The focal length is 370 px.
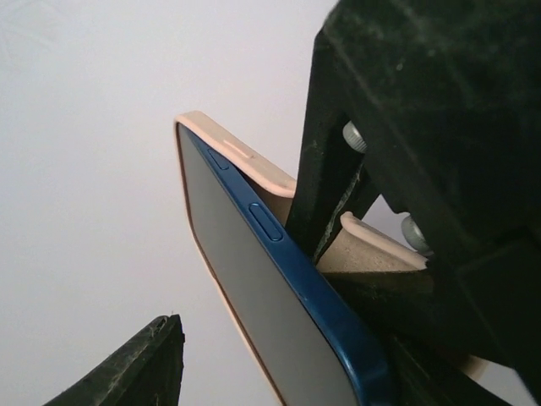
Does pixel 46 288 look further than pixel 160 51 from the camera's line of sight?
Yes

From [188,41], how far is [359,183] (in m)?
0.293

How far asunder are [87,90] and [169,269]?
19.2 cm

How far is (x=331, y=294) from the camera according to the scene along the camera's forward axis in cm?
8.7

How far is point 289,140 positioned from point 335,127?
26.3 centimetres

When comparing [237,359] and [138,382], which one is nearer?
[138,382]

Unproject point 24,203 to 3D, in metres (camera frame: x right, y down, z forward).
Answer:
(-0.255, 0.000, 0.372)

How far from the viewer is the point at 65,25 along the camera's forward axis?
34.4 centimetres

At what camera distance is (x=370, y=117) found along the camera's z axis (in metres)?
0.058

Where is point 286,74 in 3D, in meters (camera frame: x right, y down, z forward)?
(0.015, -0.117, 0.333)

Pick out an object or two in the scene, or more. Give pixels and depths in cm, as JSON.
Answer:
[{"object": "phone", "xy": [268, 288], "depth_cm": 10.8}]

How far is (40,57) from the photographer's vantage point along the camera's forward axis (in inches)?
13.80

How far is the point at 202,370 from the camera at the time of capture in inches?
14.78

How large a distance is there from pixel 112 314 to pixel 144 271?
0.060 m

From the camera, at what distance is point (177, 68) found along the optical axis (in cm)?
33.8

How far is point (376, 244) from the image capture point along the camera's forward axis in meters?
0.099

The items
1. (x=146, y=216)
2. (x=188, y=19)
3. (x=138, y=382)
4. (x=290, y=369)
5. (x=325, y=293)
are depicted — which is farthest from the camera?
(x=146, y=216)

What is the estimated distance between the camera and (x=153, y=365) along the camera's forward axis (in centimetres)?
7.3
